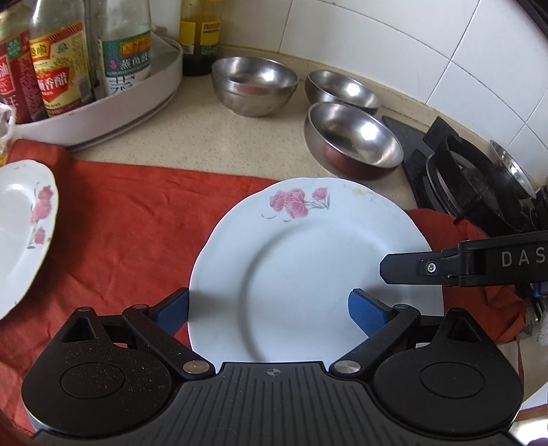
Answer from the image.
Of the red cloth seen at 130,220 and point 278,212, the one farther from the camera is the red cloth seen at 130,220.
The distance from the red cloth seen at 130,220 to the white turntable tray seen at 144,100 is 150 millimeters.
Along the camera's viewing axis, point 224,141 is 270 millimeters out.
The distance between the lens and point 156,349 is 64 millimeters.
distance from point 69,332 to point 206,66 is roughly 415 millimeters
Measured from the camera, point 251,134 is 286 millimeters away.
